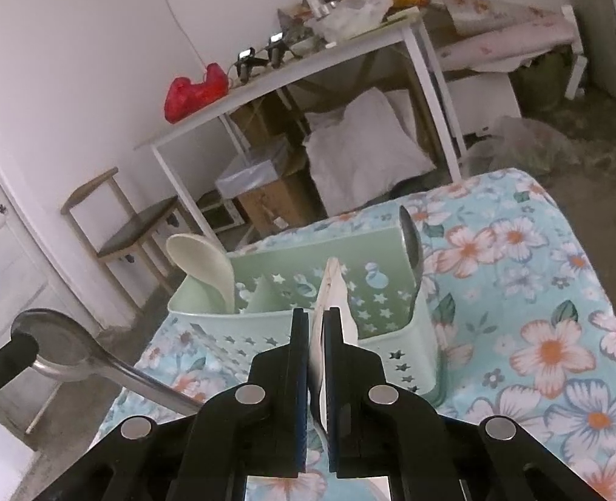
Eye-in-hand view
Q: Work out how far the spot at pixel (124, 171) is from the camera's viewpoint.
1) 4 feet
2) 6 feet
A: 2) 6 feet
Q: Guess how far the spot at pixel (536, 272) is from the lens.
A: 1 foot
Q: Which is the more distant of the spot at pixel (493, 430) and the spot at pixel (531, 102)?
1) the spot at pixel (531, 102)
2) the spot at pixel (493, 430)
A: 1) the spot at pixel (531, 102)
